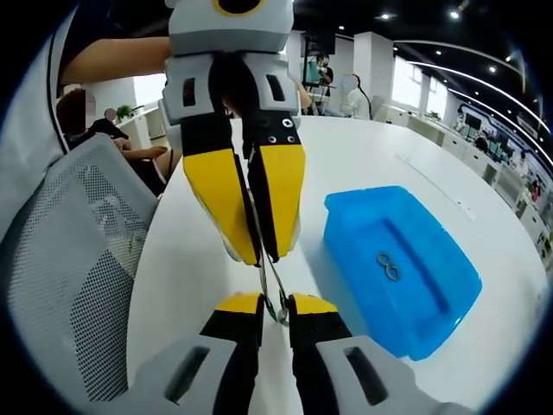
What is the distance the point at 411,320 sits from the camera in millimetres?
115

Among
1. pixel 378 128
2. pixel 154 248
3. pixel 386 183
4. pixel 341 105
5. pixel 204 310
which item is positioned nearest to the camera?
pixel 204 310

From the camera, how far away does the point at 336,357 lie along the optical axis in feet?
0.146

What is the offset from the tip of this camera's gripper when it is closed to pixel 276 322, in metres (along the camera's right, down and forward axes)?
(-0.006, 0.030, 0.005)

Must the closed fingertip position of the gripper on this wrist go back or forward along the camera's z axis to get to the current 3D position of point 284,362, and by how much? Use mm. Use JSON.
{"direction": "back", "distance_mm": 22}

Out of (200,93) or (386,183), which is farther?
(386,183)

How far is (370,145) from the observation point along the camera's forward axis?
467 mm

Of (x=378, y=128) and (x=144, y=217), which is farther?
(x=378, y=128)

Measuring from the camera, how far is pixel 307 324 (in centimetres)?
7.0

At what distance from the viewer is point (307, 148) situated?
16.33 inches

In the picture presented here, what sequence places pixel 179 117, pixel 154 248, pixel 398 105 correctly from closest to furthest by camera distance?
1. pixel 179 117
2. pixel 154 248
3. pixel 398 105

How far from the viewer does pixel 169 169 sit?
2.640 feet

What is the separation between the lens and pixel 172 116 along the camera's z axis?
6.5 cm

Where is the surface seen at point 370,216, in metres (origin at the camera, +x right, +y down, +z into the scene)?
(0.115, 0.006, 0.208)

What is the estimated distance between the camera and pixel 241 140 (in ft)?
1.496

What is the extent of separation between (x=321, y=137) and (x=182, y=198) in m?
0.413

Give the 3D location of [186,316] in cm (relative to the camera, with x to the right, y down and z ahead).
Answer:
(-8.1, 9.3, 12.8)

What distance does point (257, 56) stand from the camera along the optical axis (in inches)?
3.46

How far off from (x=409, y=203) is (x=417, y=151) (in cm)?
50.6

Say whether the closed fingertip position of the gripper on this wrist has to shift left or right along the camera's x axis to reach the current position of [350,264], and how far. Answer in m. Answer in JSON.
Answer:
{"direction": "right", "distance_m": 0.059}

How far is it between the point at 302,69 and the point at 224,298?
6.904 feet

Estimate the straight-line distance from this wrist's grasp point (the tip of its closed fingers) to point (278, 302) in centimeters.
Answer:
2.6

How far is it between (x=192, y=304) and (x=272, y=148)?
14.8cm

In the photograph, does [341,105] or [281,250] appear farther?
[341,105]

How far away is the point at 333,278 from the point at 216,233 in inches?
5.49

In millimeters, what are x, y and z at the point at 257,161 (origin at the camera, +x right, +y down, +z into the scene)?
(-9, -21, 75)
